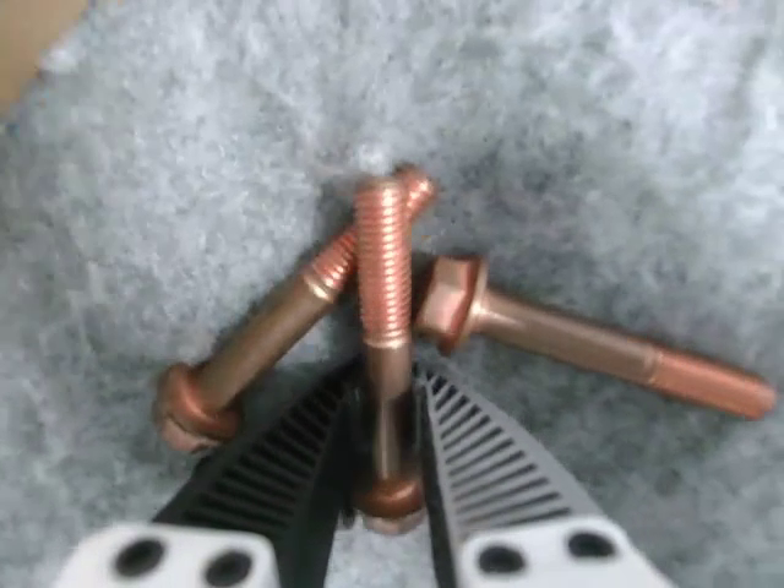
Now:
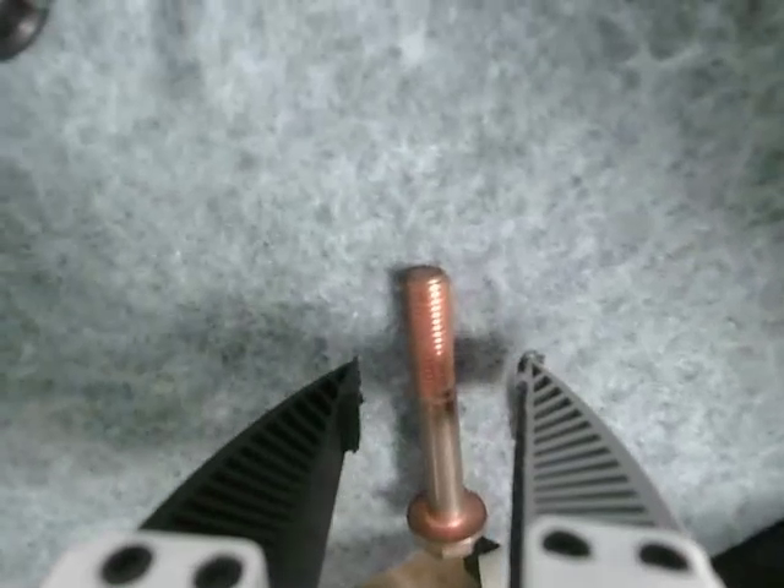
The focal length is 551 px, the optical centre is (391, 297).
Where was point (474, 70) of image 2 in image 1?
out of view
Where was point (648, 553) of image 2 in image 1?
on the gripper
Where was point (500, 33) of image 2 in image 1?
out of view
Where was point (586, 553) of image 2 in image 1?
on the gripper
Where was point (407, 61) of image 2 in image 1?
out of view
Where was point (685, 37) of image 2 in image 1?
out of view
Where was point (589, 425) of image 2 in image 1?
on the gripper
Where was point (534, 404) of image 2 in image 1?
on the gripper
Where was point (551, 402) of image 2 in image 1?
on the gripper
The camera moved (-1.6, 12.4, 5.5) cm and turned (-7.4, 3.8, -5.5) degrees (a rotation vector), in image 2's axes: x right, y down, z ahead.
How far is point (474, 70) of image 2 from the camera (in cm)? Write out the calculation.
Same point in image 1: out of view, so can't triangulate
Estimated depth ≈ 10.3 cm
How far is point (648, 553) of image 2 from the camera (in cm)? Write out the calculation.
Same point in image 1: it moves with the camera, so can't triangulate
Estimated depth ≈ 7.1 cm
